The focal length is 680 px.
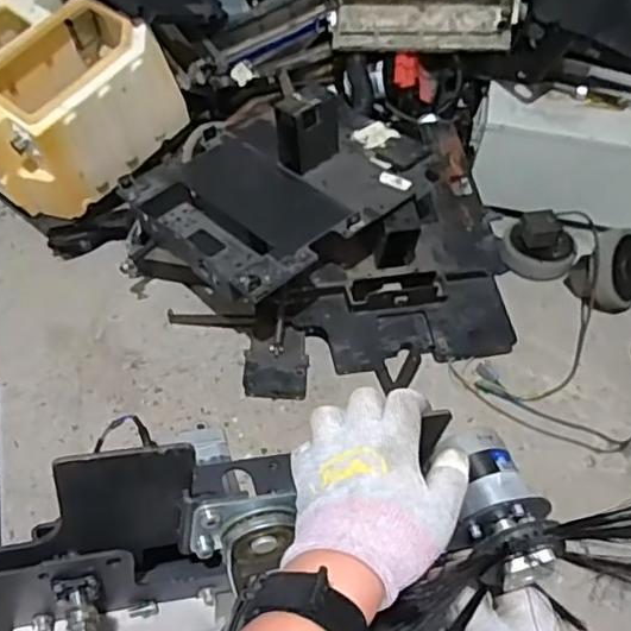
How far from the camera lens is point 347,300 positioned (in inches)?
49.61

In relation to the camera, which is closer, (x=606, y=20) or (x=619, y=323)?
(x=619, y=323)

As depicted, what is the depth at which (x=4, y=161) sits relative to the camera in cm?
132.4

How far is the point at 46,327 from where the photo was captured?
1251 millimetres

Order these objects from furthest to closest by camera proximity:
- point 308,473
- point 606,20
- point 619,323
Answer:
point 606,20 > point 619,323 > point 308,473

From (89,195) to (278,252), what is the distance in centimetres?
51.0

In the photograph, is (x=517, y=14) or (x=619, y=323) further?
(x=517, y=14)

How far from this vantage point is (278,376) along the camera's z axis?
1.166 m

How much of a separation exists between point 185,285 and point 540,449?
721mm

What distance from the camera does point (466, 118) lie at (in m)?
1.648

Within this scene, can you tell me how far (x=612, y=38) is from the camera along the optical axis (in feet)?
4.853

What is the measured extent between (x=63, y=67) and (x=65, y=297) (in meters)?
0.515

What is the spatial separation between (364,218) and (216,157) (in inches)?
13.50

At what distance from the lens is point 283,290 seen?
4.057 feet

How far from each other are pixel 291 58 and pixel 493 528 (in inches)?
52.52

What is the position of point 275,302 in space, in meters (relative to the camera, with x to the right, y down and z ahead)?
(-0.078, -0.013, 1.226)

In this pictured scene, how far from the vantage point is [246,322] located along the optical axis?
1256 millimetres

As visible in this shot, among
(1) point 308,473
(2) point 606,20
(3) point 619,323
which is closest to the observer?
(1) point 308,473

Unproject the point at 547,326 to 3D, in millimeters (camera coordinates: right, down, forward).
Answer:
(434, 35, 1348)

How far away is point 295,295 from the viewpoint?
1.246m

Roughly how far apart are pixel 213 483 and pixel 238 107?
3.904ft

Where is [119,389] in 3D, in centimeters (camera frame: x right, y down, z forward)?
(-35.0, 13.6, 116.1)
